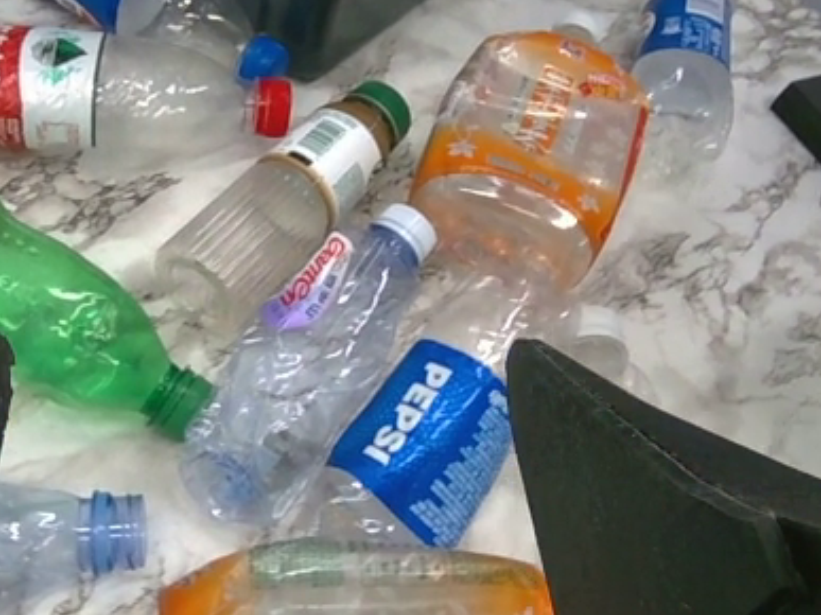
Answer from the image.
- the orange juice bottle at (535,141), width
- 10.2 centimetres.
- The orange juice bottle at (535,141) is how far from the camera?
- 43.7 centimetres.
